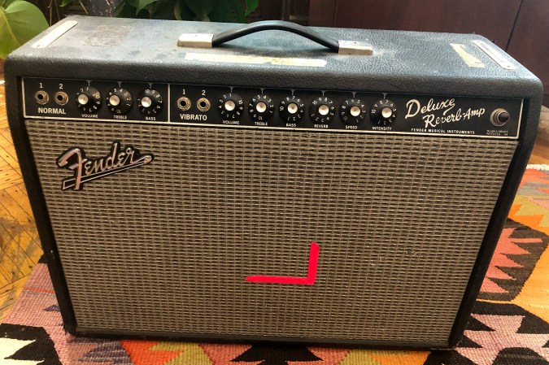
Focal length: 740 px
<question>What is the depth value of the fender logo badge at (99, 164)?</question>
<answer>90.5 cm.</answer>
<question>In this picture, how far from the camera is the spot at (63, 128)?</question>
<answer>88.6 cm.</answer>
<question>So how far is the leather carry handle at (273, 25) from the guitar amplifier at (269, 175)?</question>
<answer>18.3 cm.</answer>
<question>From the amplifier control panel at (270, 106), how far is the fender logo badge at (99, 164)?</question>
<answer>22.1 cm.</answer>
